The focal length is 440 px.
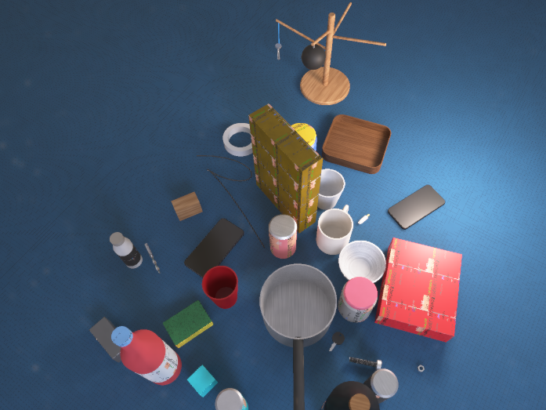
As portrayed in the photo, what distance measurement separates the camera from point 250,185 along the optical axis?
123.0cm

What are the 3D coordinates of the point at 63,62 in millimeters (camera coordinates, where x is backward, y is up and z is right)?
(-1490, 473, -694)

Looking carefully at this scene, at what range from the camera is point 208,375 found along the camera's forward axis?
945 mm

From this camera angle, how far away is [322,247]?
3.633 ft

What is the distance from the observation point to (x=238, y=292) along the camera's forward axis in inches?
42.48

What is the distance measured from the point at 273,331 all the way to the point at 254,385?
0.128 metres

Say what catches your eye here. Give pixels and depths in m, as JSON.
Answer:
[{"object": "tray", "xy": [356, 143], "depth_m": 1.287}, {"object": "block", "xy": [104, 338], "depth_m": 0.992}, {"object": "jar", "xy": [357, 299], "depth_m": 0.948}, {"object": "can", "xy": [382, 384], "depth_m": 0.839}]

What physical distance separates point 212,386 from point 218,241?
347 mm

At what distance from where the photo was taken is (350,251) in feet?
3.617

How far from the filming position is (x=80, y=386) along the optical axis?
984 millimetres

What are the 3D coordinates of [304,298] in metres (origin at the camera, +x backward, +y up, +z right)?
(-1.062, -0.225, 0.076)

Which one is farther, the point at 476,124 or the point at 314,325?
the point at 476,124

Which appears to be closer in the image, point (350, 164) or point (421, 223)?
point (421, 223)

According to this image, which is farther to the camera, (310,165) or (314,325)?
(314,325)

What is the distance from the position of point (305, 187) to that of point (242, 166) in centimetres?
34.2

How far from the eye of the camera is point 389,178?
122.8cm

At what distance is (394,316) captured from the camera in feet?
3.210

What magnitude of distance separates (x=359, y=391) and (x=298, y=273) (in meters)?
0.376
